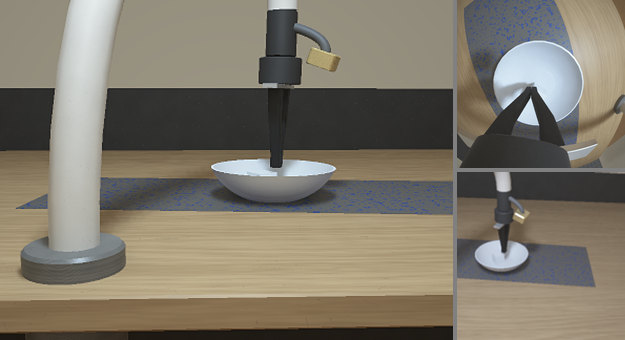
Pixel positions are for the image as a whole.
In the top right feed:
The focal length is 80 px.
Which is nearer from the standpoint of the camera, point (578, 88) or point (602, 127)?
point (578, 88)

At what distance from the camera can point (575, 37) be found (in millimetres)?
166

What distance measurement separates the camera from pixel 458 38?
14.0 centimetres

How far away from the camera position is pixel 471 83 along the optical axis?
7.62 inches

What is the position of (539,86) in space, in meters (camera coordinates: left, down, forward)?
(0.004, 0.007, 0.187)

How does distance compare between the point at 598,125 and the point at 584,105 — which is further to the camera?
the point at 598,125

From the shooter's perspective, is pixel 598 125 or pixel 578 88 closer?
pixel 578 88

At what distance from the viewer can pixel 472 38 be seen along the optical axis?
0.490ft

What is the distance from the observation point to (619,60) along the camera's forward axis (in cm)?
18.5

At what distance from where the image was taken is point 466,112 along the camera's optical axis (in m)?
0.234

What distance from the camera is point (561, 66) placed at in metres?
0.173

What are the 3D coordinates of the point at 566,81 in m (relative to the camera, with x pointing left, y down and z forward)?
(-0.059, -0.006, 0.186)

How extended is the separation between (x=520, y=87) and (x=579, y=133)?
11.96 inches

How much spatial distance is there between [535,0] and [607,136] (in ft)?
2.438

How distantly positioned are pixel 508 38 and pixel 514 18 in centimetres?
5.3

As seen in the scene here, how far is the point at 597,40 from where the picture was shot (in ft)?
0.551

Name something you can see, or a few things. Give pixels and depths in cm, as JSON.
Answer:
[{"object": "bowl", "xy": [541, 71], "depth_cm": 18.8}]

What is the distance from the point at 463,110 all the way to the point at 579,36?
490 millimetres
